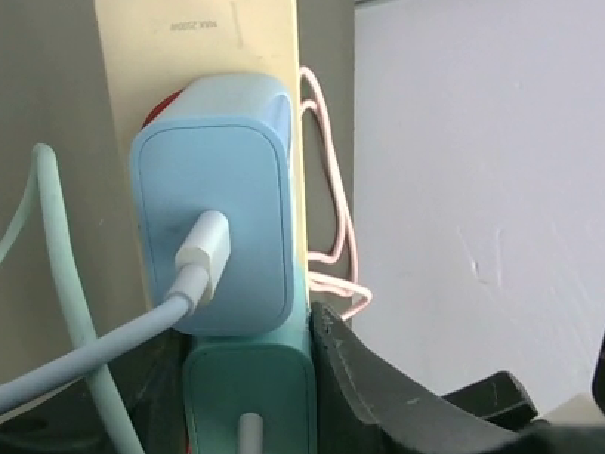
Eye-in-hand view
Would you say the light blue plug at pixel (218, 166) or the teal plug at pixel (252, 402) is farther from the camera?
Answer:
The teal plug
Would you say pixel (227, 303) or pixel (306, 187) is farther from the camera?
Answer:
Pixel (306, 187)
Would you say pixel (92, 93) or pixel (31, 185) is farther from the camera?
Answer:
Pixel (92, 93)
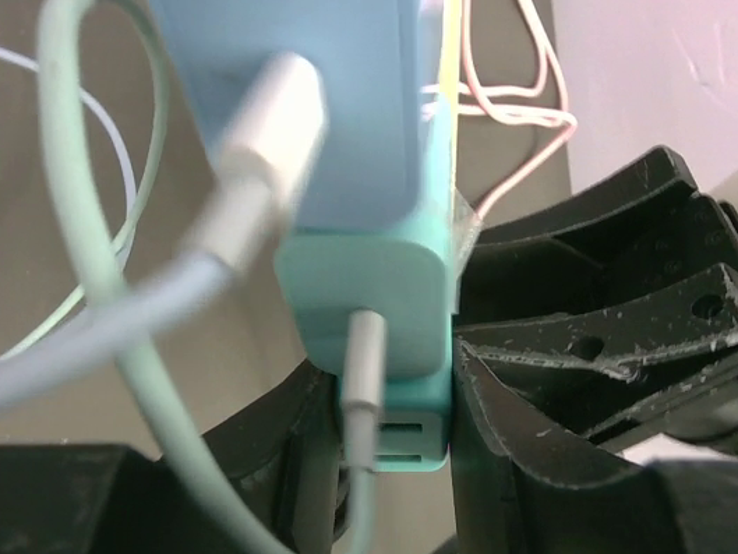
Would you say the pale blue adapter at pixel (367, 129) or the teal plug at pixel (373, 324) is farther from the camera?
Answer:
The teal plug
Would you say pixel (667, 191) or pixel (533, 306) is farther from the camera?
Answer:
Pixel (533, 306)
Would you say pixel (253, 433) or pixel (511, 265) is farther from the camera?
Answer:
Pixel (511, 265)
